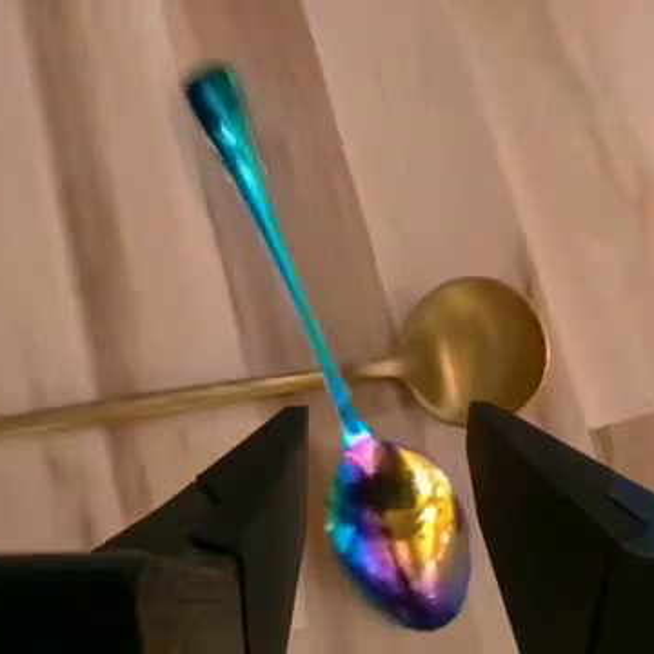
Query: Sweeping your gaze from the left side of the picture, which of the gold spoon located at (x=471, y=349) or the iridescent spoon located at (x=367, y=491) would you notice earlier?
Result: The iridescent spoon
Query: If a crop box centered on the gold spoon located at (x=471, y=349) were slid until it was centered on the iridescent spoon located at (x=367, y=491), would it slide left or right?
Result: Left
